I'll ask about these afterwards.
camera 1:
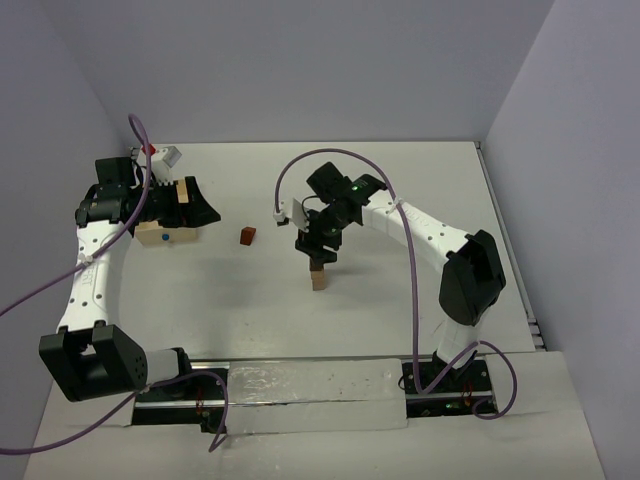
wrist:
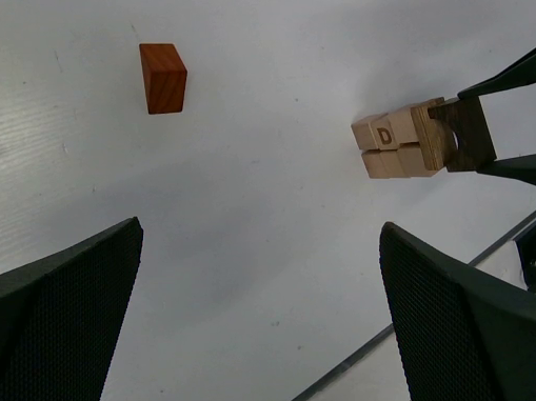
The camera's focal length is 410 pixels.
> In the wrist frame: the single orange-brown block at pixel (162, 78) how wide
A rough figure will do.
34 millimeters
